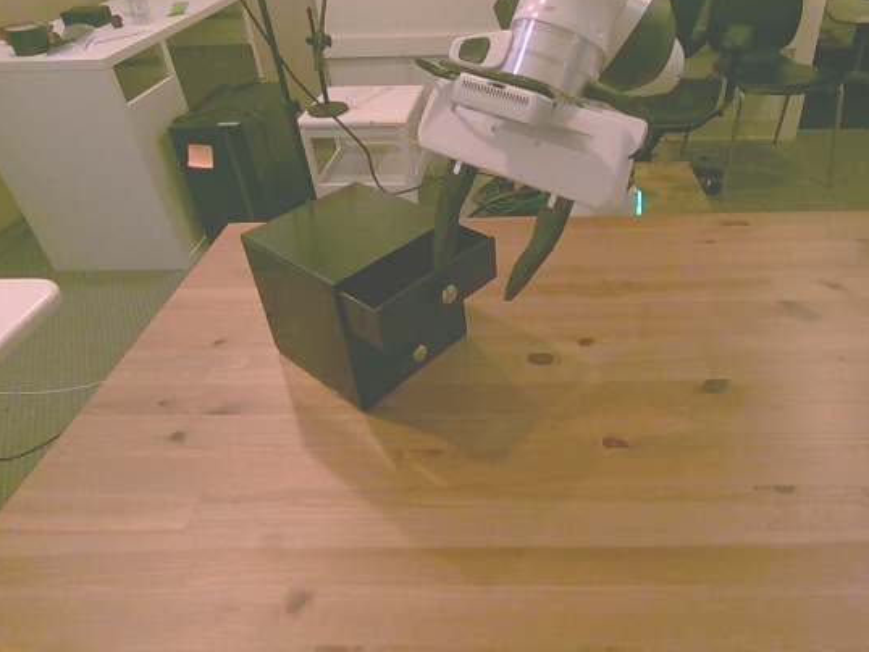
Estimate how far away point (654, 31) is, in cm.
60.0
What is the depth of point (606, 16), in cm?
51.7
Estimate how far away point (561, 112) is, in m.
0.521
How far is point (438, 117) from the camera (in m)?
0.573
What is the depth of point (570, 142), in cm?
51.9
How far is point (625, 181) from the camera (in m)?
0.516
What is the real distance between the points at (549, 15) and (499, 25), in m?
0.122
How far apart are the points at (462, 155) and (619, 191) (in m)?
0.145
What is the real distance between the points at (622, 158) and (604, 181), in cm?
2.2
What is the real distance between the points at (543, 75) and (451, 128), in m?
0.104
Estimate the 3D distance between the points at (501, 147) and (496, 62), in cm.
7.0
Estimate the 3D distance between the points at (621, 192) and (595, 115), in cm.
6.6
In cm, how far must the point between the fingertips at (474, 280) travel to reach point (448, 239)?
4.7
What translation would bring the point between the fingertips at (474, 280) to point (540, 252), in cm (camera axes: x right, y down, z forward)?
5.8, -2.4, -3.5
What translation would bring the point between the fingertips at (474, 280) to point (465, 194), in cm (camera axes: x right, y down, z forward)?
-0.8, -7.8, 1.4
